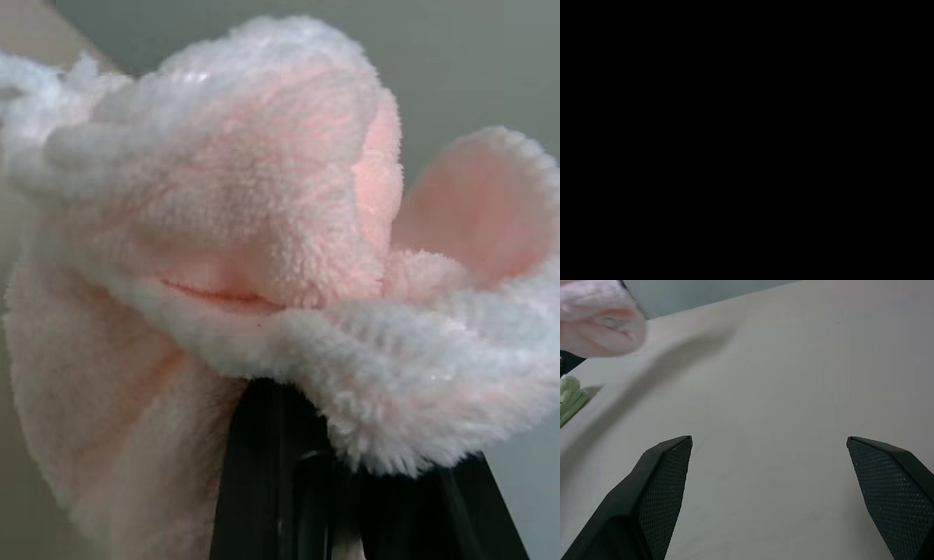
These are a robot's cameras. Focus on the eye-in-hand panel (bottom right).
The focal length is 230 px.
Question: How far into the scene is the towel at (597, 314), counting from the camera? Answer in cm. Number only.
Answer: 31.4

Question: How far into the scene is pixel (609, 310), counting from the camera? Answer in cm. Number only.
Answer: 31.5

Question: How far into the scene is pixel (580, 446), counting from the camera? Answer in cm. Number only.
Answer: 33.0

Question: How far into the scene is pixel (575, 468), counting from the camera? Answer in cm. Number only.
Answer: 29.6

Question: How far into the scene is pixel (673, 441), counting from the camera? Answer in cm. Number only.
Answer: 9.1

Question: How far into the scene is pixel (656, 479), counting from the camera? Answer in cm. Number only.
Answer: 6.6

